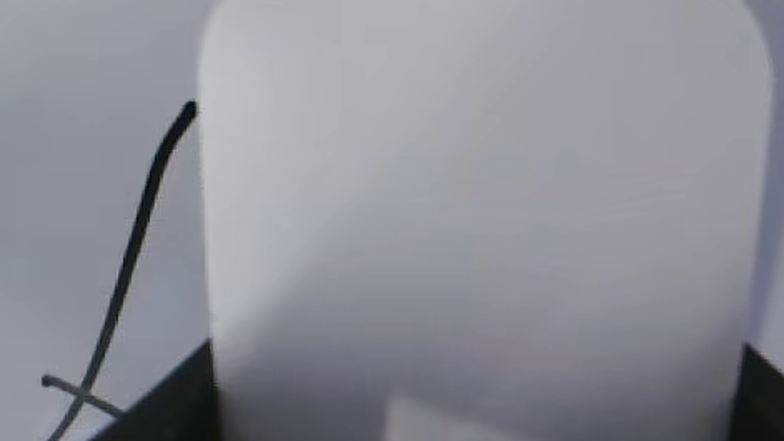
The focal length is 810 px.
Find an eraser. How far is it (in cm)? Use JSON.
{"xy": [485, 248], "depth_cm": 8.8}
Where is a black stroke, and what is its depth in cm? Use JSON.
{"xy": [124, 282], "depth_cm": 14.9}
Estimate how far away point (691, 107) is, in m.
0.084
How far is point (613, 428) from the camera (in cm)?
9.4
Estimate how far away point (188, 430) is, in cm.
8.7
